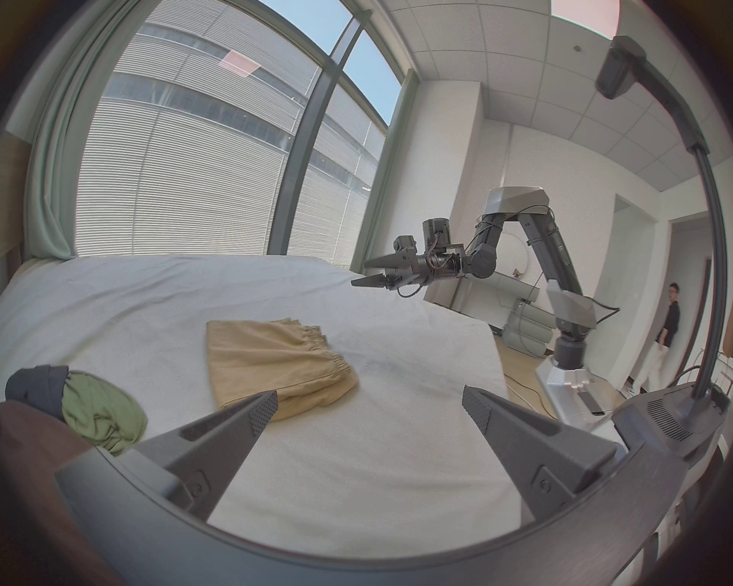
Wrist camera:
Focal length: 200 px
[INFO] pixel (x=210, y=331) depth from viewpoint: 0.324 m.
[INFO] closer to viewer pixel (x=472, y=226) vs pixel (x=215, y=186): Pixel (x=215, y=186).
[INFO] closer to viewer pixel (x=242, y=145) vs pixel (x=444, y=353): Pixel (x=444, y=353).
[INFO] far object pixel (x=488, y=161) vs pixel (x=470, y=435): Pixel (x=488, y=161).
